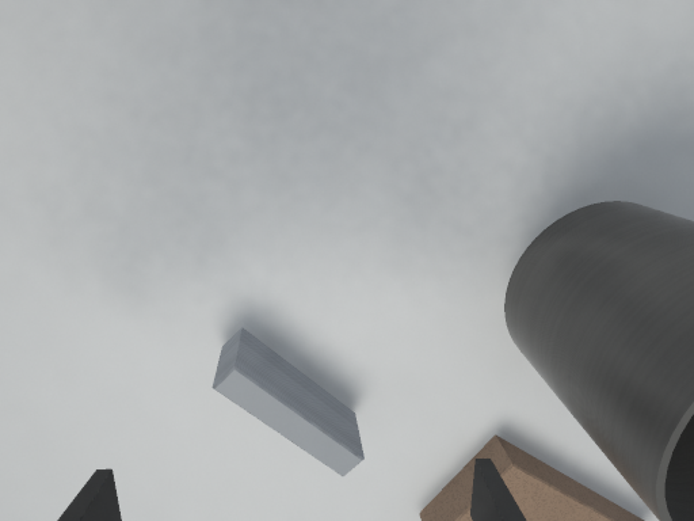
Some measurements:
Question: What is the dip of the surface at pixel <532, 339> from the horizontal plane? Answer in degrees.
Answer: 89

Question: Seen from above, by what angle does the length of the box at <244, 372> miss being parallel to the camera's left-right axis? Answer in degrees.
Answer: 46

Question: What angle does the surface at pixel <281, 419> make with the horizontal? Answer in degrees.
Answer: 0

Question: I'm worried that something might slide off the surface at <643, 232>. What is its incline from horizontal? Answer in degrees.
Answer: 89

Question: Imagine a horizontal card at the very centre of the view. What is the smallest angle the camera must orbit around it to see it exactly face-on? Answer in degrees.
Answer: 23

